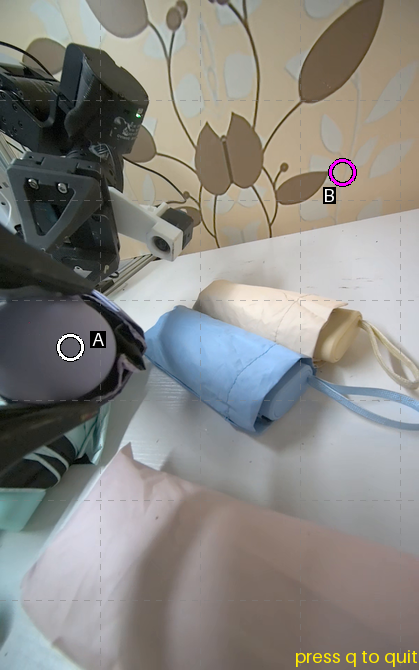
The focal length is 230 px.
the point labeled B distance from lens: 52.5 cm
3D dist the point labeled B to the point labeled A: 66.4 cm
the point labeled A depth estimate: 8.0 cm
